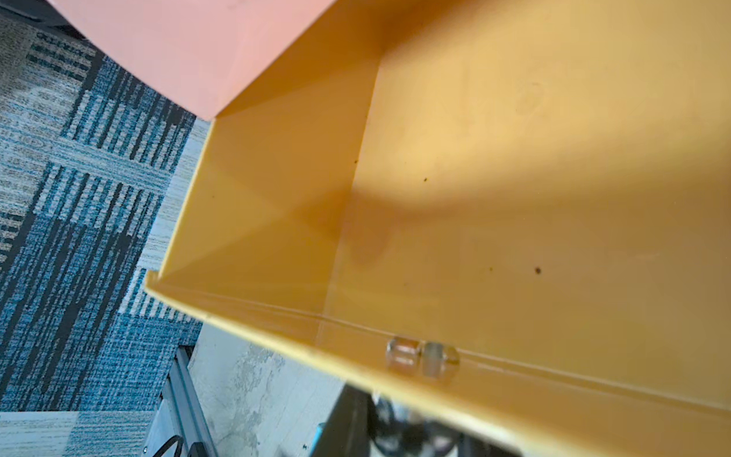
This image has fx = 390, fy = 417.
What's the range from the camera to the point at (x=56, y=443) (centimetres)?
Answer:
67.6 centimetres
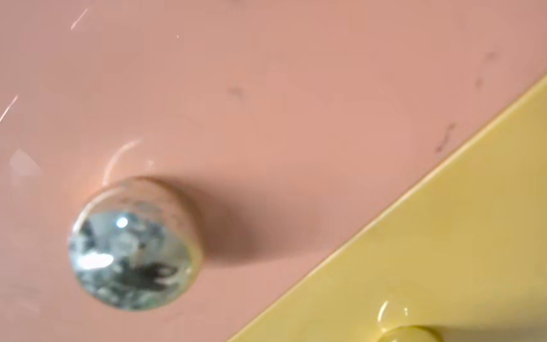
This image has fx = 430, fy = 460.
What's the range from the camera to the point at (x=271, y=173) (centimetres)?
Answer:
7.4 centimetres
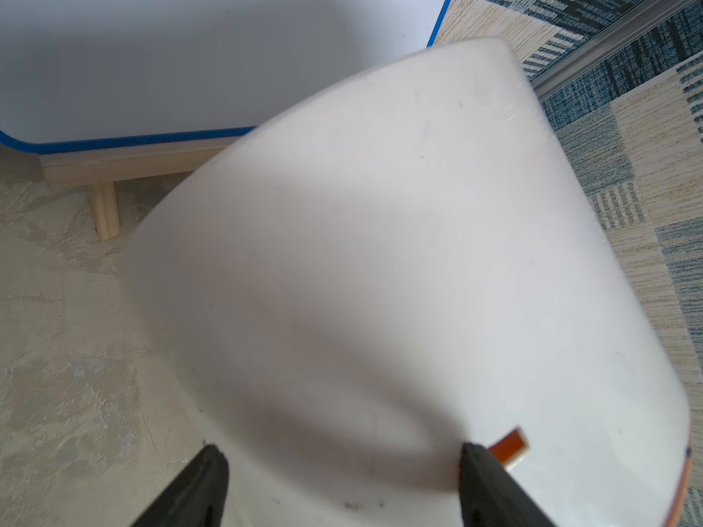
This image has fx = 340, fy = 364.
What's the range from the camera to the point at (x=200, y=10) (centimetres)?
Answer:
17.2 centimetres
